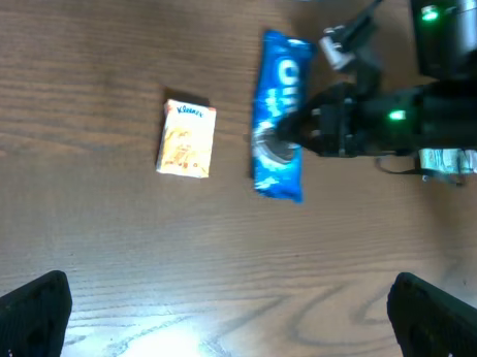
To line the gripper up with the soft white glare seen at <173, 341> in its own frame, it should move 2.2 in left and 9.5 in down.
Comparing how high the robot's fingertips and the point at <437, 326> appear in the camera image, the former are higher.
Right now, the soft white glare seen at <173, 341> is 11.7 in from the gripper tips.
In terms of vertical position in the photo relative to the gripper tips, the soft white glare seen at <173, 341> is further down.
